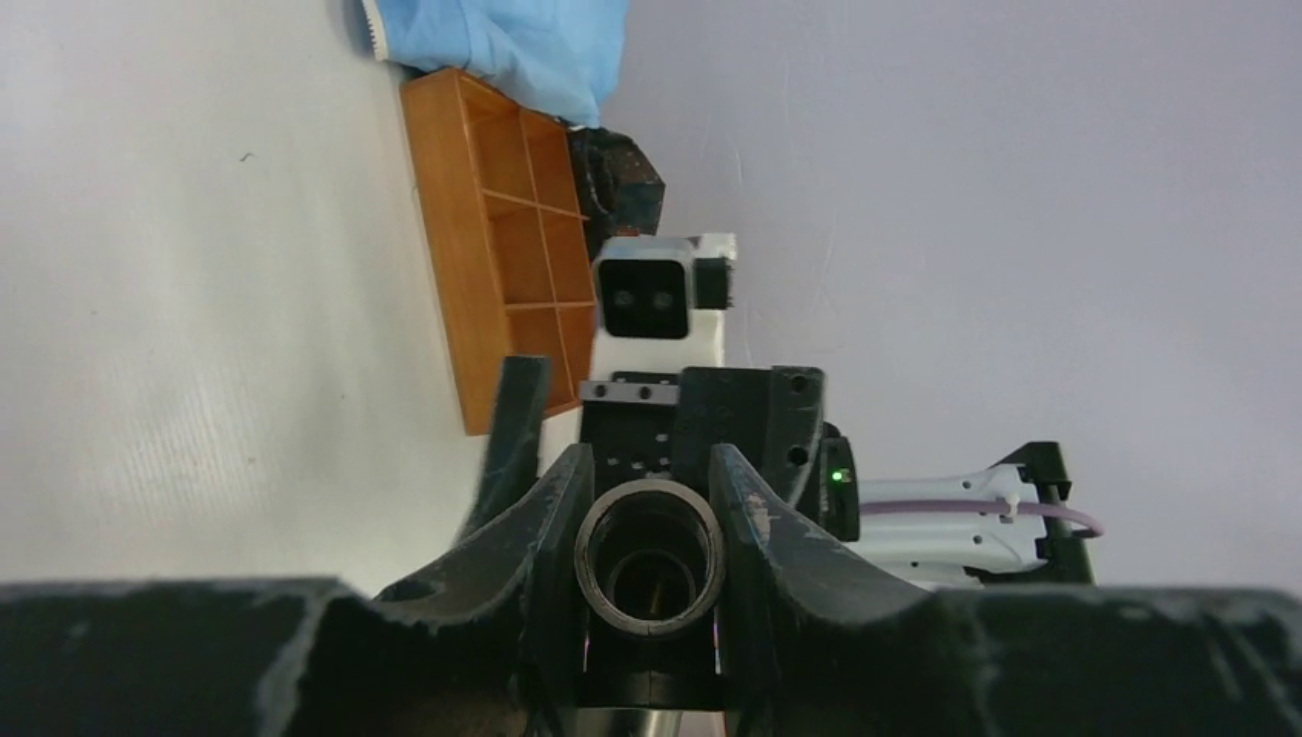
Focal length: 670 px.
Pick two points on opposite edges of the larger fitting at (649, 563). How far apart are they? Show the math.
Physical size ~ 2.5 cm
Edge pixels: (649, 479), (649, 637)
Apparent size = 637 - 479 = 158 px
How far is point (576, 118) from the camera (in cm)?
55.2
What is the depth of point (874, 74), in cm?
78.7
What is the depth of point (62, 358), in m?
0.25
